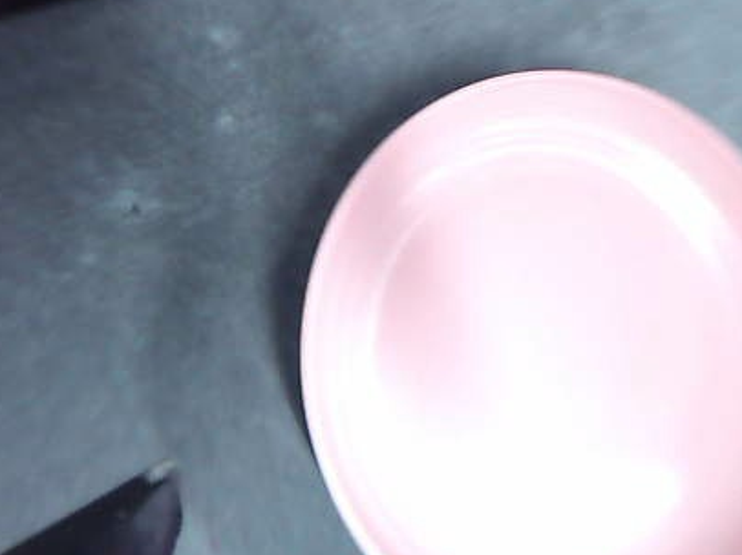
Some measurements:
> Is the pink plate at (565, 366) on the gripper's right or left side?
right
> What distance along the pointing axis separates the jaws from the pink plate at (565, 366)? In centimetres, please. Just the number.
17.4
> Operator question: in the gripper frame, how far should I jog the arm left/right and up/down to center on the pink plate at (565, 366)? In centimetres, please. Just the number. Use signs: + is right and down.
3.5, 6.6
